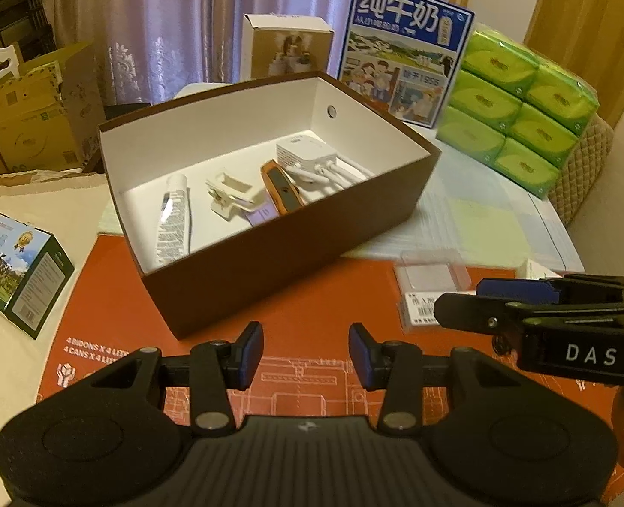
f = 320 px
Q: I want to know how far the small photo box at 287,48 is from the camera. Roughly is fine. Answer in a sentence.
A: The depth at the small photo box at 287,48 is 43 cm.
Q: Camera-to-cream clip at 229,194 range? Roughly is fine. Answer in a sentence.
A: The distance between the camera and the cream clip at 229,194 comes out to 37 cm.
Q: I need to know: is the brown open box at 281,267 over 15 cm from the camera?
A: Yep.
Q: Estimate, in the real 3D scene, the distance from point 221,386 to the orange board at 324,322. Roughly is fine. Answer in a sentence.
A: The distance separating point 221,386 and the orange board at 324,322 is roughly 25 cm.
